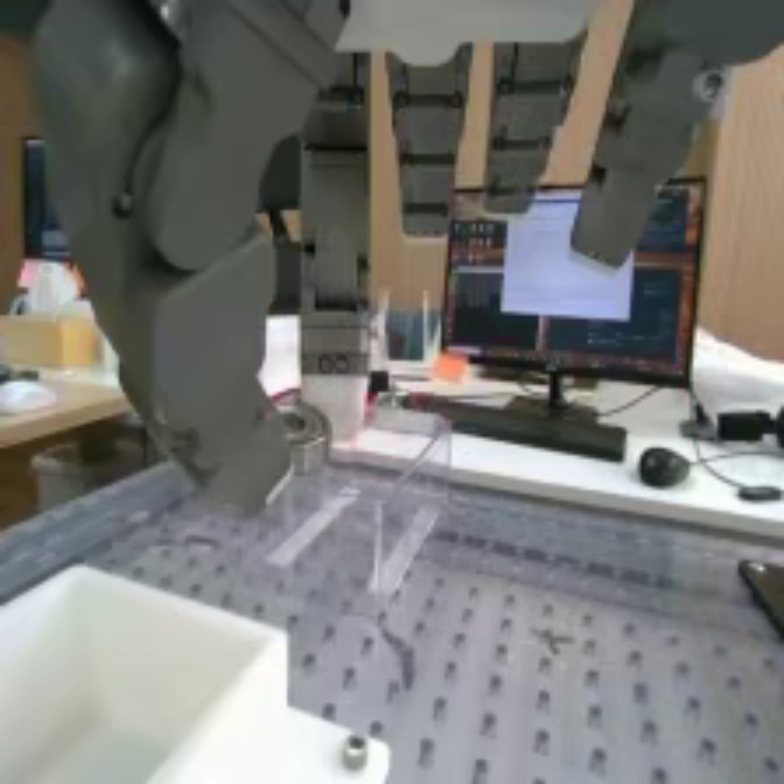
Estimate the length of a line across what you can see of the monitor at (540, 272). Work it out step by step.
Actual size ≈ 52.1 cm
Edge pixels: (450, 265), (694, 284)
Apparent size = √((694 − 450)² + (284 − 265)²) = 245 px
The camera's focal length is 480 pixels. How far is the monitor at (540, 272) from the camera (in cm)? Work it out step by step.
Distance = focal length × actual size ÷ apparent size = 480 × 52.1 ÷ 245 = 102.1 cm
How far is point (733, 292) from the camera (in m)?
2.209
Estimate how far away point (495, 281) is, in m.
1.133
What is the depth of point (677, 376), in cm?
96.0
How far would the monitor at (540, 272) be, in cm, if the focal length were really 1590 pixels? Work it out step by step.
Distance = focal length × actual size ÷ apparent size = 1590 × 52.1 ÷ 245 = 338.1 cm
